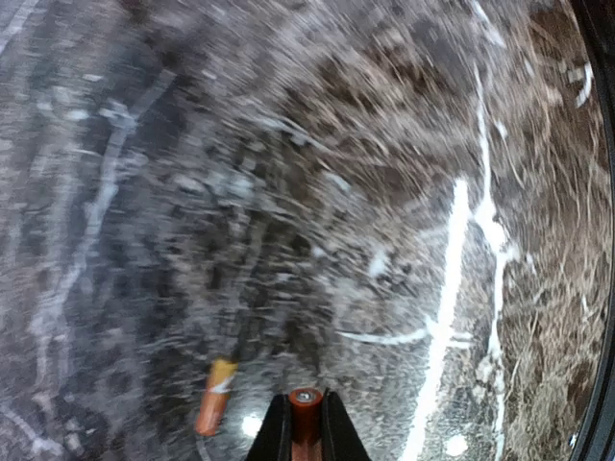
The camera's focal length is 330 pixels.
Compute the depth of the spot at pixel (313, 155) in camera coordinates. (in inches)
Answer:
6.7 inches
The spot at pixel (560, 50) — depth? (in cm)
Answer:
17.6 centimeters
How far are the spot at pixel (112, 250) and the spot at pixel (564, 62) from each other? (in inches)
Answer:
13.5 inches
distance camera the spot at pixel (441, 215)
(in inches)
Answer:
6.4 inches
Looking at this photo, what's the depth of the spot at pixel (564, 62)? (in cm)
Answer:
17.4 centimeters
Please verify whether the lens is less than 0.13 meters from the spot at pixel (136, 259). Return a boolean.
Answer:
false
